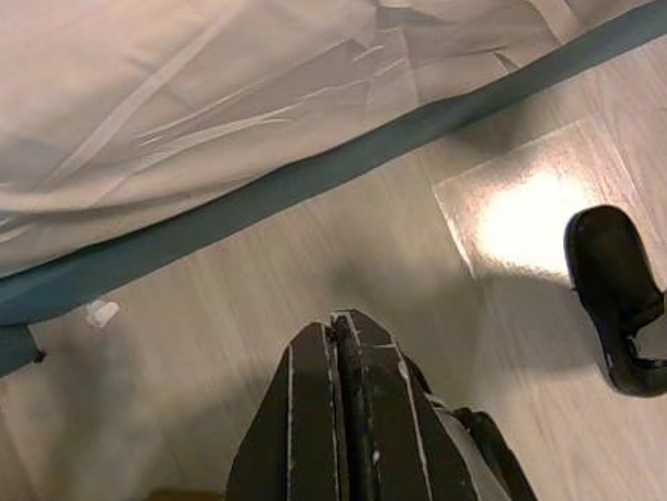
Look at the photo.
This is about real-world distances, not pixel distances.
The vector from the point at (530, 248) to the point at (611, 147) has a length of 0.128 metres.
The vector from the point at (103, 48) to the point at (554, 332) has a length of 0.537 metres.
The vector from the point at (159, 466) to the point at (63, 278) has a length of 0.308 metres.
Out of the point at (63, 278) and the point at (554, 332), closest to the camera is the point at (63, 278).
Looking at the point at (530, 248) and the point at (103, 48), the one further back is the point at (530, 248).
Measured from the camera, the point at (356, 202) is 0.666 metres away.
